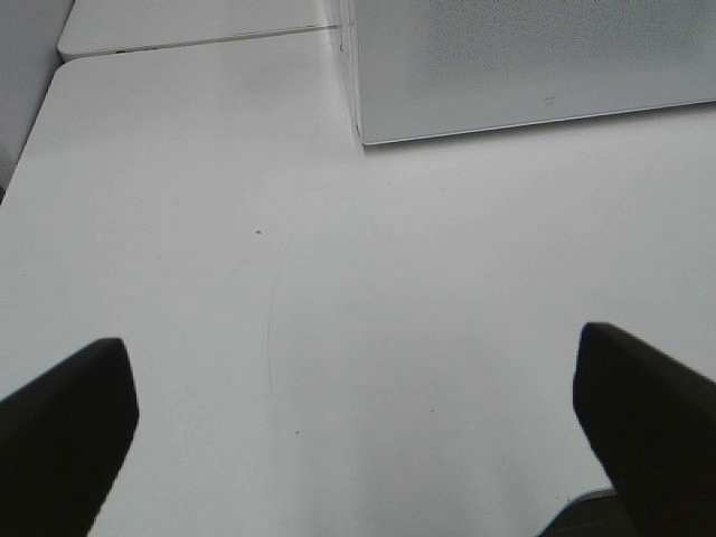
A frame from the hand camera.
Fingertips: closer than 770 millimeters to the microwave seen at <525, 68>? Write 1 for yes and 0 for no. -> 1
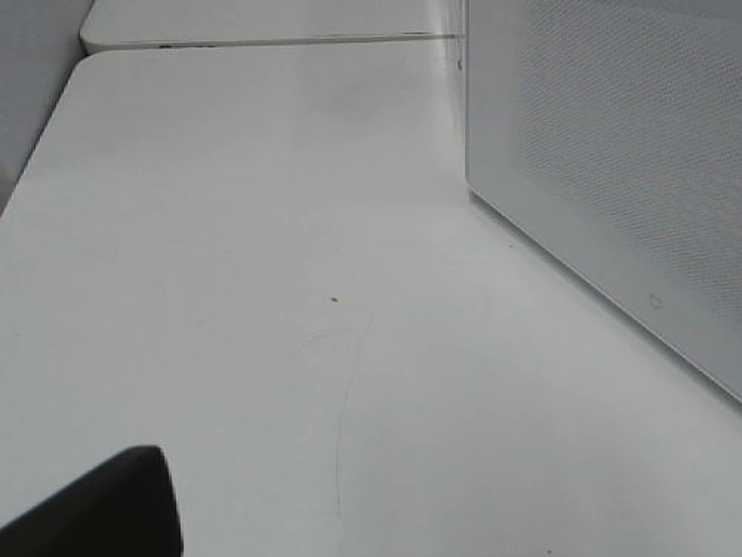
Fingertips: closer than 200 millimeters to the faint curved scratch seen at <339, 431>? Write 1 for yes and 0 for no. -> 0
